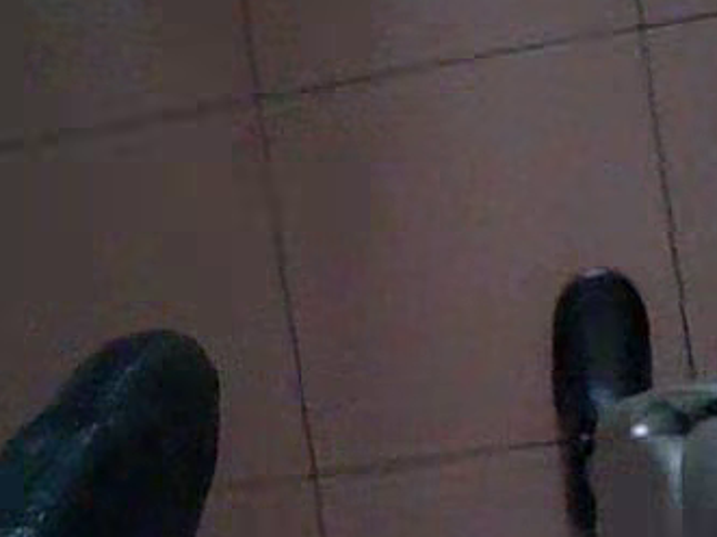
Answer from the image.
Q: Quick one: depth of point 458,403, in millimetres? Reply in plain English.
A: From the lens, point 458,403 is about 653 millimetres away.
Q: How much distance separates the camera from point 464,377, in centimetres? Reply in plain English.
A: The distance between the lens and point 464,377 is 65.8 centimetres.
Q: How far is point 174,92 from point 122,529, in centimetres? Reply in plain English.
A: distance from point 174,92 to point 122,529 is roughly 67.0 centimetres
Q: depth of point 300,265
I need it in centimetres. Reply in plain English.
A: The depth of point 300,265 is 69.0 centimetres.
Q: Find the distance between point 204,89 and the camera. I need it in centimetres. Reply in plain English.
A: The estimated depth of point 204,89 from the camera is 70.9 centimetres.
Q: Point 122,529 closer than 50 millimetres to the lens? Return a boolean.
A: False
